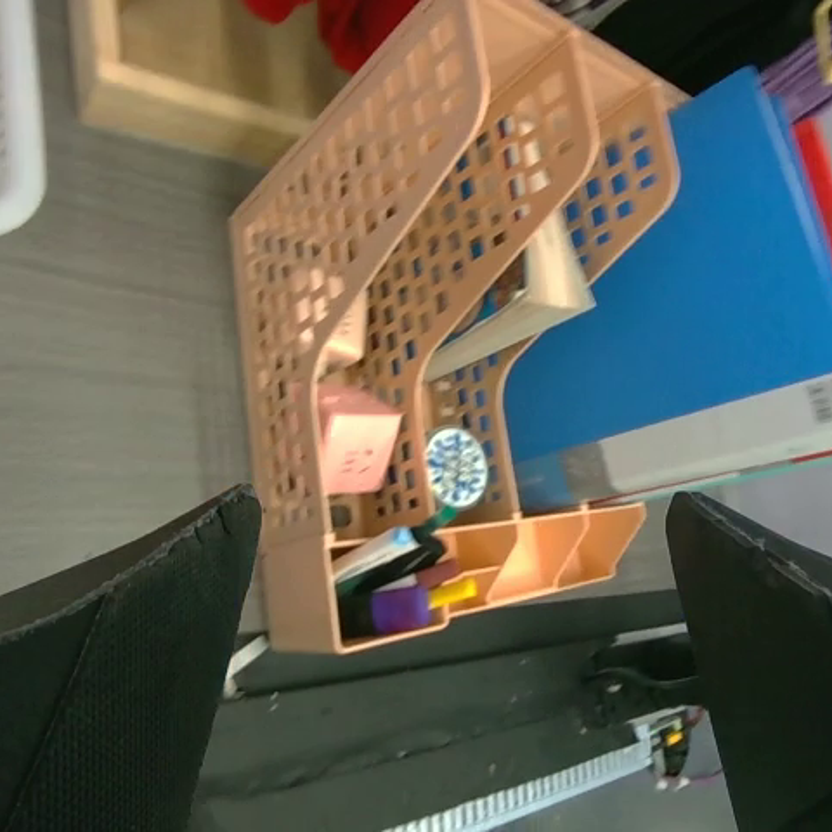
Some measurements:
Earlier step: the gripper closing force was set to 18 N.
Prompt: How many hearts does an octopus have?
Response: Three hearts

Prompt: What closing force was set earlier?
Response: The closing force was set to 18 N.

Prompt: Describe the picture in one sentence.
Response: A peach plastic desk organizer with perforated dividers holds pens, a pink box and other items, beside a large blue binder on a grey surface.

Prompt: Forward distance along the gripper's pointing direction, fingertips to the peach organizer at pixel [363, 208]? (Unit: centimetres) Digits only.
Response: 25.2

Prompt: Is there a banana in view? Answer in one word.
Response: No

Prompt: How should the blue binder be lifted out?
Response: Grip its spine and pull gently.

